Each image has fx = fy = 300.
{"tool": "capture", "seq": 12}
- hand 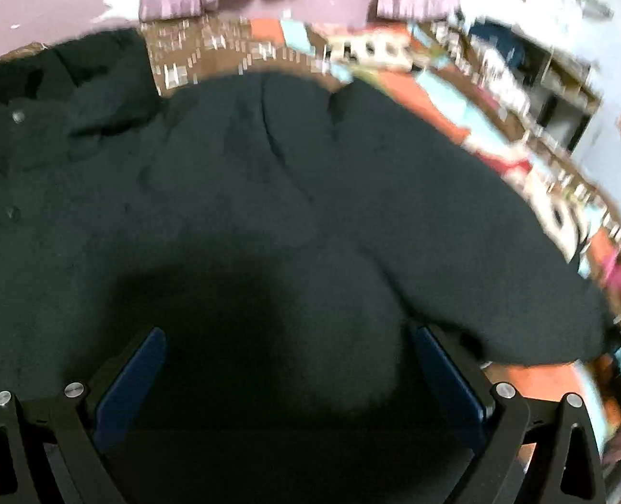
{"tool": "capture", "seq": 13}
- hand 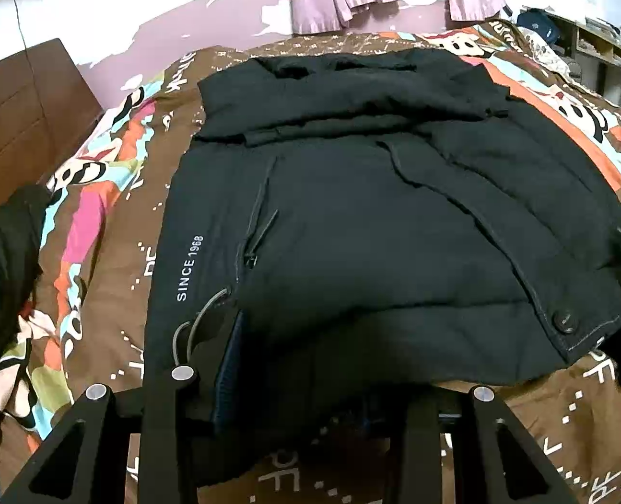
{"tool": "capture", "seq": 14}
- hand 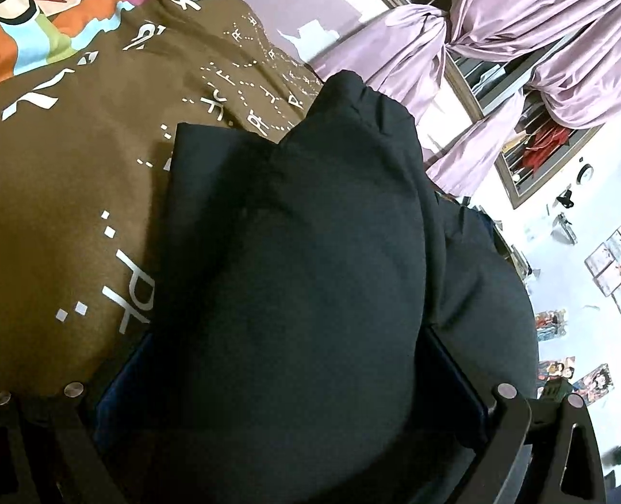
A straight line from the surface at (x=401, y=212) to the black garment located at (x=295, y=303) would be 5.9 cm long.
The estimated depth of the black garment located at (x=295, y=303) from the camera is 8.4 cm.
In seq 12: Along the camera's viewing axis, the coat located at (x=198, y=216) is 14.2 cm out.
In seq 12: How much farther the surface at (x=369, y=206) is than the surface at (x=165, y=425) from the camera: 5.6 cm.
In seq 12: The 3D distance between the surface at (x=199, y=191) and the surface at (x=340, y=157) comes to 8.0 cm.
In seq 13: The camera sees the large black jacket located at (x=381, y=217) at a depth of 21.1 cm.
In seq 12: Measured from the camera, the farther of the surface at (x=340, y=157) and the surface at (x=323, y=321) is the surface at (x=340, y=157).
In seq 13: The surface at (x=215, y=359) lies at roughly 8.5 cm from the camera.
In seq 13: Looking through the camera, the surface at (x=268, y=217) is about 20.8 cm away.
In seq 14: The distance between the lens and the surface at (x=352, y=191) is 10.8 cm.
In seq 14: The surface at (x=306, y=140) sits 11.9 cm from the camera.
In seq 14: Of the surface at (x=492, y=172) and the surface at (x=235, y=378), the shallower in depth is the surface at (x=235, y=378).
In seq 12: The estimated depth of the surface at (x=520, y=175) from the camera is 35.4 cm.
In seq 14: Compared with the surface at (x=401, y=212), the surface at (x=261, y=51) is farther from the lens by 42.4 cm.
